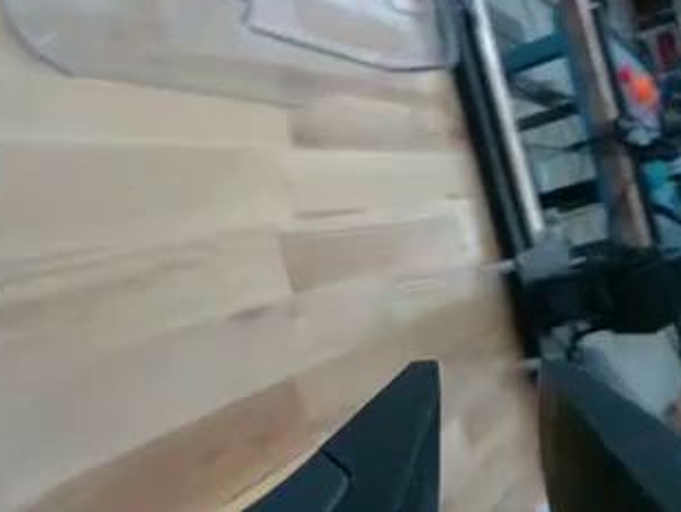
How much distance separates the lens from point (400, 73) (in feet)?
2.126

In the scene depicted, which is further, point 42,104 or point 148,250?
point 148,250

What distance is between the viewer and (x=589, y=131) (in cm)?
166.7

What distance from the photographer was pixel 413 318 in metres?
0.556

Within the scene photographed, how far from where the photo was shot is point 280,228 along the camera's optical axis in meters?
0.444

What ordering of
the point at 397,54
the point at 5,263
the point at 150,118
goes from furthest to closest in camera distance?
1. the point at 397,54
2. the point at 150,118
3. the point at 5,263

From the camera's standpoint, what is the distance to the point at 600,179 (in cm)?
166.4

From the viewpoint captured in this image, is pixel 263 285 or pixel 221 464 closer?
pixel 221 464

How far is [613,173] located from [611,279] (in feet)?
3.413

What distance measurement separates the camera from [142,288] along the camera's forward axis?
343 millimetres

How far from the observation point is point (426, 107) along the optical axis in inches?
26.76

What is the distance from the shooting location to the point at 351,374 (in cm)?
46.7

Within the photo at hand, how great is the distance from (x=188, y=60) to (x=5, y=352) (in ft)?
0.645

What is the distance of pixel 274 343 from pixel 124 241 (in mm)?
108

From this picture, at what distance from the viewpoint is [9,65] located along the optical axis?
0.315 metres

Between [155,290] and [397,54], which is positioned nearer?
[155,290]

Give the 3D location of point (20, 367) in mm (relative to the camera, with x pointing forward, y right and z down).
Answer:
(286, -119, 42)

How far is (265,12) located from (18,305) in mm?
276

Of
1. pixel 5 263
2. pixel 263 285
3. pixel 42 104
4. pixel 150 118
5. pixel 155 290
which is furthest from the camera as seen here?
pixel 263 285

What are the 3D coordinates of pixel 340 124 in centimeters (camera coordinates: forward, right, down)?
(53.5, 0.2, -9.7)

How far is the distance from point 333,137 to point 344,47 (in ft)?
0.302

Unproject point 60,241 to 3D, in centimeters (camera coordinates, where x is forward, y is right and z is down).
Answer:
(31.4, -11.5, -0.6)

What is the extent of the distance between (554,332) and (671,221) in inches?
45.76
